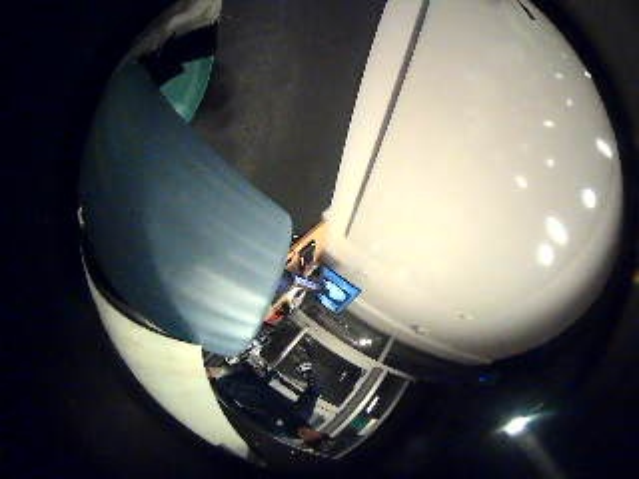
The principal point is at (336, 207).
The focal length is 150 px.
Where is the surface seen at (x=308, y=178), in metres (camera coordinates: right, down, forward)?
(-0.151, -0.100, 0.597)

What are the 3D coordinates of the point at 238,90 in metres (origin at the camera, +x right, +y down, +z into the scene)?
(-0.217, -0.227, 0.221)

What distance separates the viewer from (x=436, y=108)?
1.401 ft

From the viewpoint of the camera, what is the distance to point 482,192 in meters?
0.464

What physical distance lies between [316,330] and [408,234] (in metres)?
1.919

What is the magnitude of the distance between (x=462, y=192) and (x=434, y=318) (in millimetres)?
1178

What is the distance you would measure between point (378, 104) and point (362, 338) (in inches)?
113.30

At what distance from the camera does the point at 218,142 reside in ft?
0.806

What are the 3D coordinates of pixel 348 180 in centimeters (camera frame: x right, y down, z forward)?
(0.9, -11.9, 78.8)

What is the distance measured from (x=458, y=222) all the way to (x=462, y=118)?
16.47 inches

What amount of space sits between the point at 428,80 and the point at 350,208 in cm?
70.5

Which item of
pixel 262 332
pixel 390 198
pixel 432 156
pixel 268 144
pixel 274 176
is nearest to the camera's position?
pixel 268 144

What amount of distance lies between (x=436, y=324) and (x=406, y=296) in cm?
52.4

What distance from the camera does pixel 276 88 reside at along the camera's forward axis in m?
0.290

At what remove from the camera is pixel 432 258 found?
74.2 cm

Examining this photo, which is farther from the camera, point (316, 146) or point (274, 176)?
point (316, 146)

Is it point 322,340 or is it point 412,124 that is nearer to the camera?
point 412,124

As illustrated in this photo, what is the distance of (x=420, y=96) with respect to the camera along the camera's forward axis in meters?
0.434

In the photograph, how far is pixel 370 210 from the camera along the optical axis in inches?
31.46

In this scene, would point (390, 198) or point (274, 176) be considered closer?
point (274, 176)

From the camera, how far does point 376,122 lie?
0.571 metres

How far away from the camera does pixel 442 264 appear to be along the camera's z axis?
723mm

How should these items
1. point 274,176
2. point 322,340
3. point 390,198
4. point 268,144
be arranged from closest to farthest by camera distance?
point 268,144 < point 274,176 < point 390,198 < point 322,340
